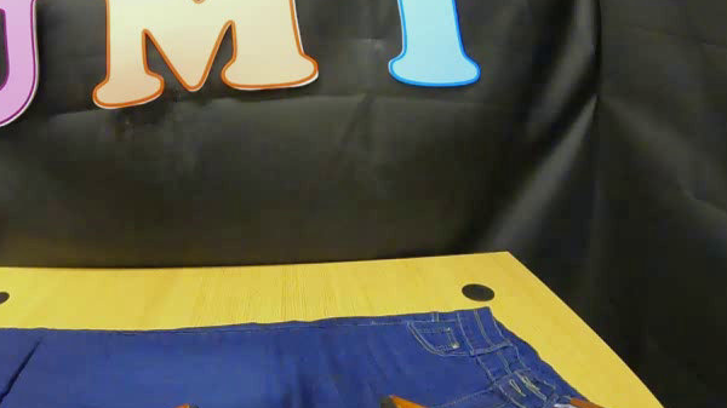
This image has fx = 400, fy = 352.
Estimate the distance between the camera and pixel column 258, row 55.
=> roughly 0.474 m
Pixel column 510, row 350 nearer to the lens than pixel column 227, row 131?
=> yes
Given 0.8 m, is pixel column 485, row 75 nearer the camera than that?
=> yes
Guess how far pixel column 316, row 180 is from the lens.
=> roughly 0.544 m
